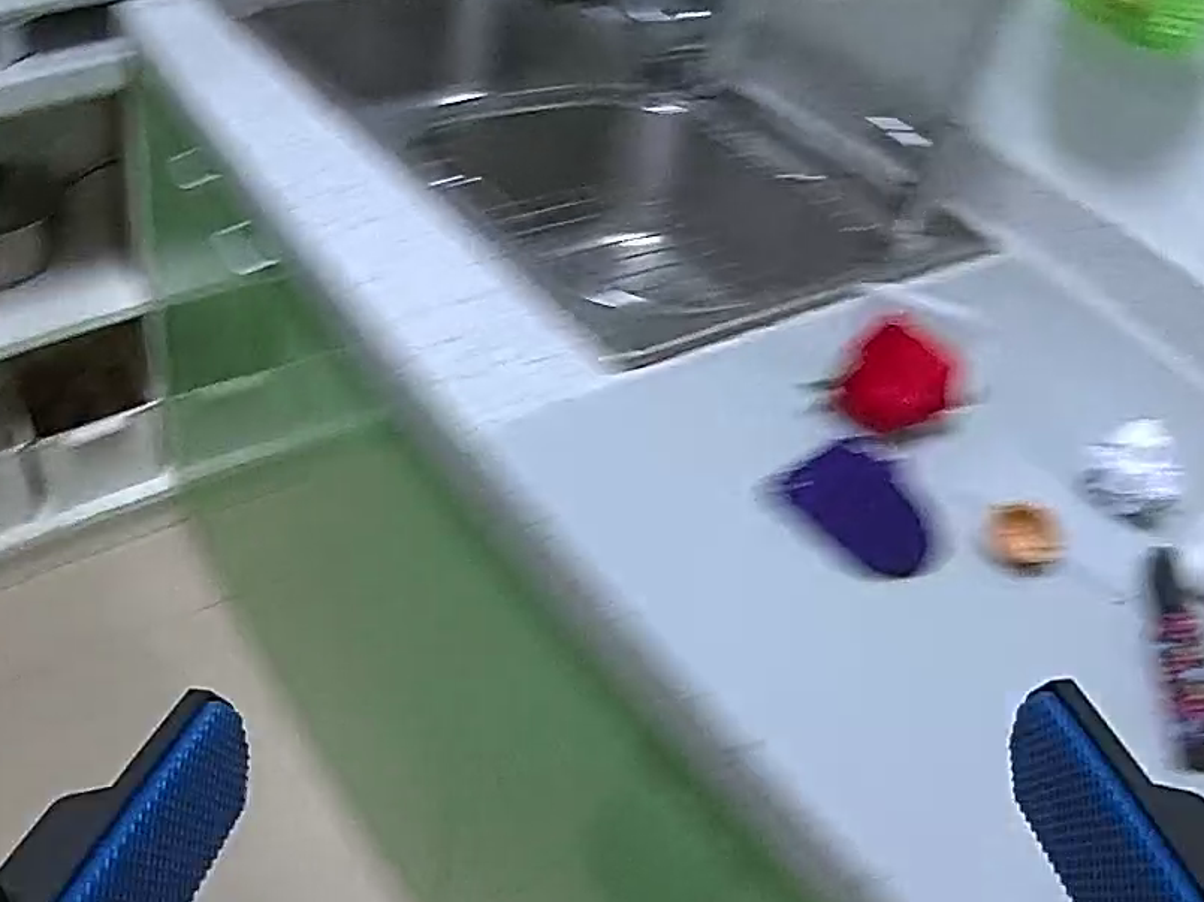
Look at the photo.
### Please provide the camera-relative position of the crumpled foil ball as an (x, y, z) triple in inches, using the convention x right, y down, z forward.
(10.6, 0.6, 17.1)

